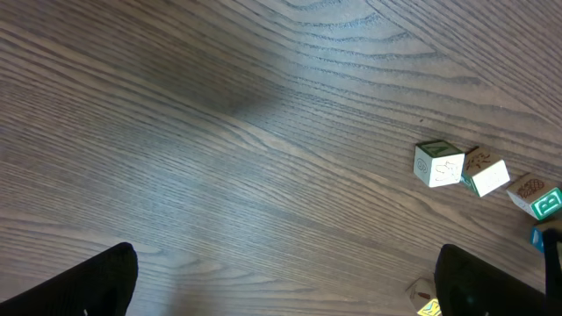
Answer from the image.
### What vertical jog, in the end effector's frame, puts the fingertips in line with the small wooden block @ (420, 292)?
Move the gripper 23.8 centimeters down.

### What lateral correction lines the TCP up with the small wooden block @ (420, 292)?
It comes to 17.5 centimeters to the right.

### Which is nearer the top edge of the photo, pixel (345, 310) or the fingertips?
The fingertips are closer to the top edge than pixel (345, 310).

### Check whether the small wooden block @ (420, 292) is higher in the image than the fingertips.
No.

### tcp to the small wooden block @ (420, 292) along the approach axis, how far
17.7 centimeters forward.

